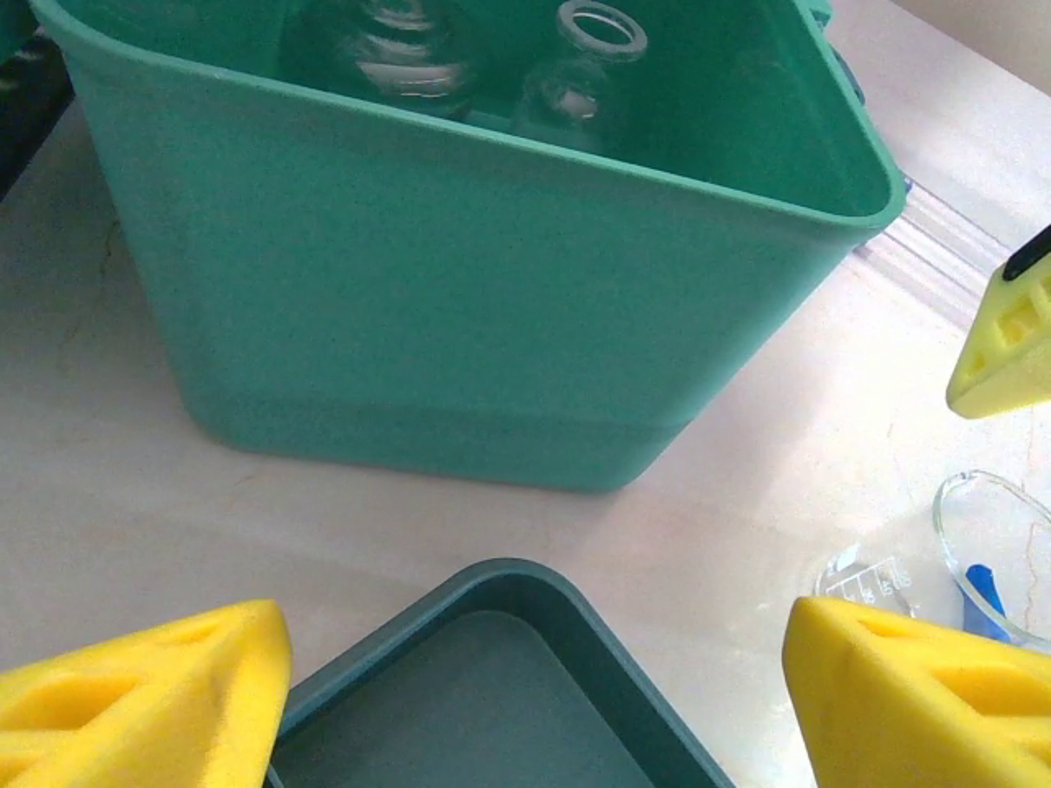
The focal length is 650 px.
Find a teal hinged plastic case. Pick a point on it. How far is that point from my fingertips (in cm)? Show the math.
Where the fingertips would meet: pixel (537, 633), depth: about 9.4 cm
Teal hinged plastic case: pixel (495, 296), depth: about 12.9 cm
Forward = object depth - fingertip depth = 12.9 - 9.4 = 3.5 cm
Right of the fingertips: about -0.8 cm
Down from the fingertips: about -5.4 cm
Straight-line distance = sqrt(forward^2 + right^2 + down^2) = sqrt(3.5^2 + (-0.8)^2 + (-5.4)^2) = 6.5 cm
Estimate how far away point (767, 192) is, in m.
0.17
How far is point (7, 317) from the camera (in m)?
0.19
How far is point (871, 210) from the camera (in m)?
0.13
